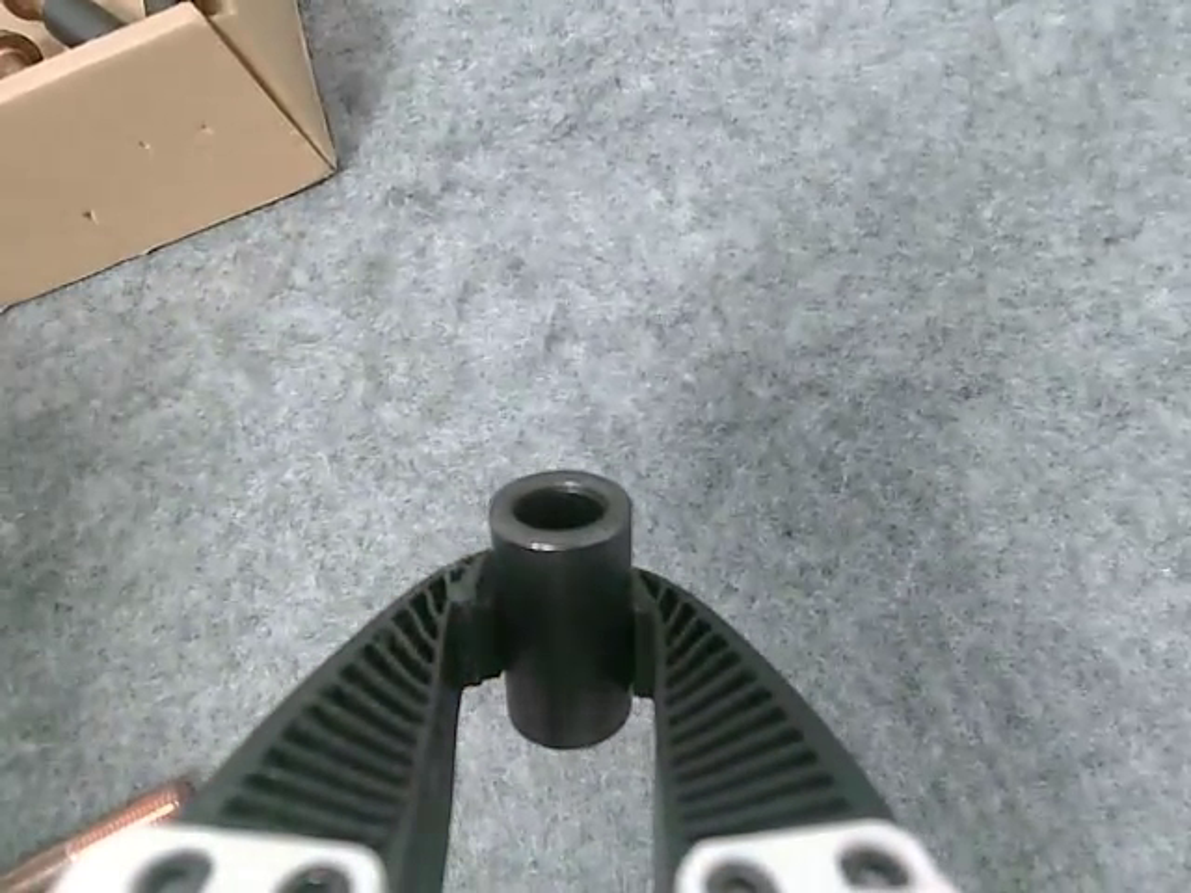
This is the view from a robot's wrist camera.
(1) I'm about to grab the upright sleeve. How wide is it?
Solution: 0.02 m
(2) Before I go further, how long is the upright sleeve?
A. 0.02 m
B. 0.04 m
Solution: B.
